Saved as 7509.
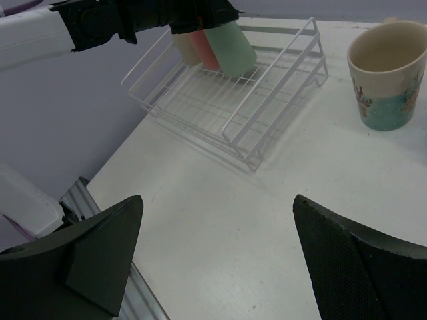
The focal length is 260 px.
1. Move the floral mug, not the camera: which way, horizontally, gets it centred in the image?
Left
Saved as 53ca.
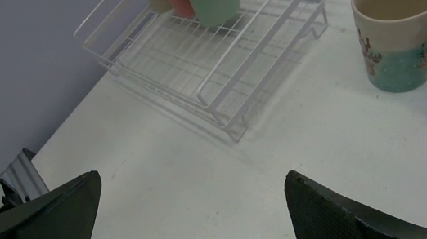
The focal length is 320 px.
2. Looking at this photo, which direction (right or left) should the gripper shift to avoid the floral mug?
Left
